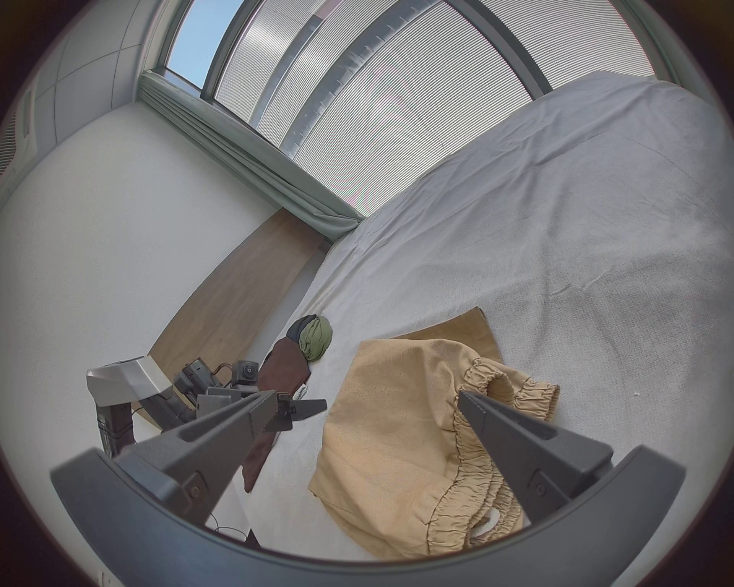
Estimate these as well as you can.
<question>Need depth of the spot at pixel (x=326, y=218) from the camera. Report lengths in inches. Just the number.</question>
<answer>49.1</answer>
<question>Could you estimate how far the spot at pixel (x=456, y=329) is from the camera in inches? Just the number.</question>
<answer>8.4</answer>
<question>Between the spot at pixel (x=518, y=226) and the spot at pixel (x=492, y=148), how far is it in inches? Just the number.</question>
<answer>19.2</answer>
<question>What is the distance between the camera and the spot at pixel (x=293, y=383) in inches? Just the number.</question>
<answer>17.8</answer>
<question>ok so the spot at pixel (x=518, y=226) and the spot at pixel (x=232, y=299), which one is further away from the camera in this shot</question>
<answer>spot at pixel (x=232, y=299)</answer>
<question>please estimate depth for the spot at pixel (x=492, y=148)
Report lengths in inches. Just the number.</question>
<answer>19.2</answer>
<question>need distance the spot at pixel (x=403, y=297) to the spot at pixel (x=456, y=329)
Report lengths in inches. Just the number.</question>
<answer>6.5</answer>
